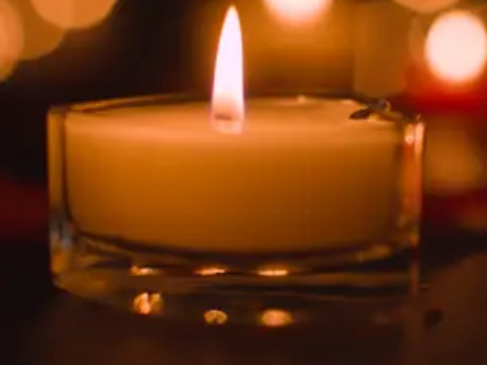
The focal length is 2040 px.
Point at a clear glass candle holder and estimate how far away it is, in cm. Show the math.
Position in the image: (233, 201)
Endpoints: (51, 204), (417, 198)
Apparent size = √((417 − 51)² + (204 − 198)²) = 366 px
Real size ≈ 7.2 cm
Depth = focal length × real size ÷ apparent size = 2040 × 7.2 ÷ 366 = 40.1 cm
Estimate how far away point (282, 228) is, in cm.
39.7
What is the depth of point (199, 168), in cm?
39.5
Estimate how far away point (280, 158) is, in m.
0.395
